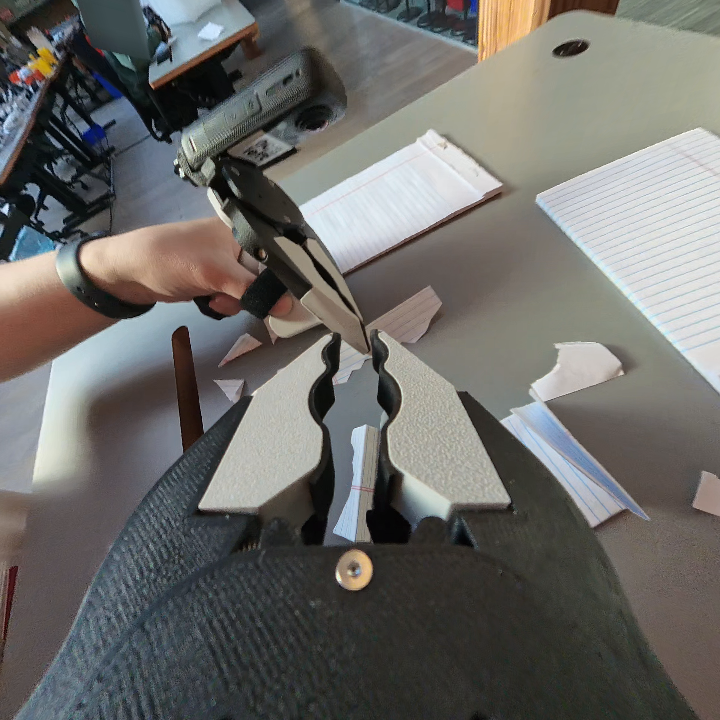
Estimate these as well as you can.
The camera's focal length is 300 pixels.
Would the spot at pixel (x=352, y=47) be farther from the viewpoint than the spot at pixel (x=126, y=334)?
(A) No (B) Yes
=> B
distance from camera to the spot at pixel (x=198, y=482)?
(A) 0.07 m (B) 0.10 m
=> A
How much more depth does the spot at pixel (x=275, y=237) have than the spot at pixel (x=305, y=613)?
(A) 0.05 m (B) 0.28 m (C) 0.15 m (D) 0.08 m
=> C
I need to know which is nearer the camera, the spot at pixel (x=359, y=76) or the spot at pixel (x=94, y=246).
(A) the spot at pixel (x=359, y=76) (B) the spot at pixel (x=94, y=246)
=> B
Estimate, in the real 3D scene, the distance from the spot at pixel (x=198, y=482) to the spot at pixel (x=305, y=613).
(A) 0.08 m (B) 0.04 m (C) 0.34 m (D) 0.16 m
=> B
